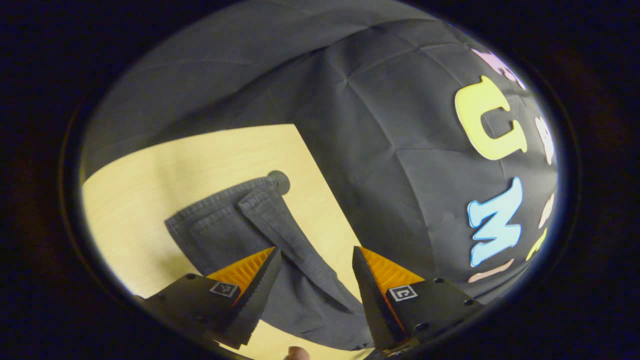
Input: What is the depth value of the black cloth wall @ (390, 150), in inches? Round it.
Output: 22
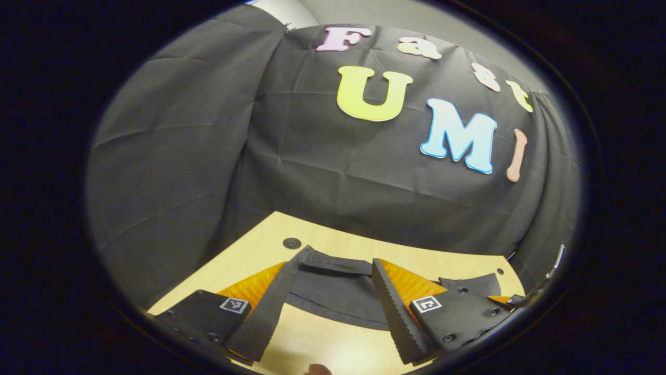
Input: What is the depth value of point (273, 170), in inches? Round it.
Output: 37
